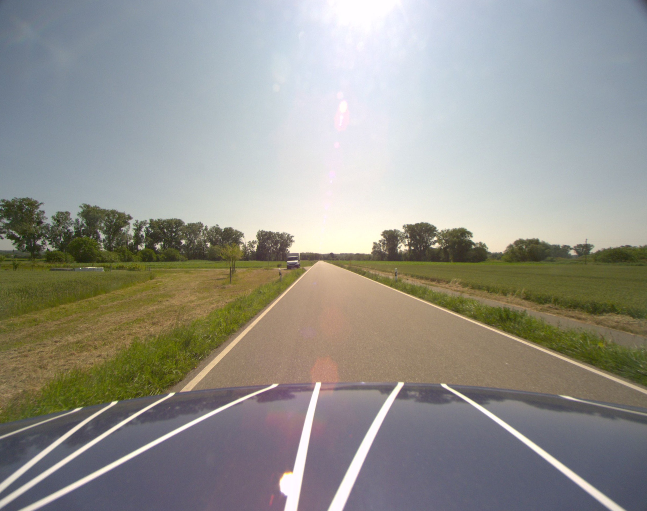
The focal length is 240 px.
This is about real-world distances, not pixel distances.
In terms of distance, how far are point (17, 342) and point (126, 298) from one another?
7043 mm

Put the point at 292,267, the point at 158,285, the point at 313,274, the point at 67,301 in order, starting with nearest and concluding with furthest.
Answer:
the point at 67,301 → the point at 158,285 → the point at 313,274 → the point at 292,267

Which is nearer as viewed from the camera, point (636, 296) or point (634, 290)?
point (636, 296)

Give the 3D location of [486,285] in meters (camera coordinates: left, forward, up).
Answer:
(-9.91, 15.00, -1.83)

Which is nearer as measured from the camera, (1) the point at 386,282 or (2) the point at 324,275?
(1) the point at 386,282

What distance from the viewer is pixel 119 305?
1143 centimetres

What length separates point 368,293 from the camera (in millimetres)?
11656

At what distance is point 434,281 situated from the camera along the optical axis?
20506 millimetres

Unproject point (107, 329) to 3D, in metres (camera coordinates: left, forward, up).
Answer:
(6.92, 7.62, -2.35)

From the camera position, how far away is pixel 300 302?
9328 mm

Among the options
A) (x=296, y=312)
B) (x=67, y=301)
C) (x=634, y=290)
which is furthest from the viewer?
(x=634, y=290)

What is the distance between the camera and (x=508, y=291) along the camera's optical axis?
1253 centimetres

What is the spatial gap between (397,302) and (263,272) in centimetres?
2691

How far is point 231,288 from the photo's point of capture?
18839 mm

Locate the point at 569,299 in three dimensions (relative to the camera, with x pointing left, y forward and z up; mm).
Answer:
(-9543, 9625, -1735)

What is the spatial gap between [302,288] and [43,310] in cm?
1090

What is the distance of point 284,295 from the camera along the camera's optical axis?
10989 millimetres

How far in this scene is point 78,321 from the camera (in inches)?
336

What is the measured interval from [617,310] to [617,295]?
5.28 meters

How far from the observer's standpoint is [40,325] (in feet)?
26.1

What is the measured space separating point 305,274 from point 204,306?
13817 millimetres

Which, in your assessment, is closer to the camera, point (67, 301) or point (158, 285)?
point (67, 301)

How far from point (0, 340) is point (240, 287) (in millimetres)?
12806
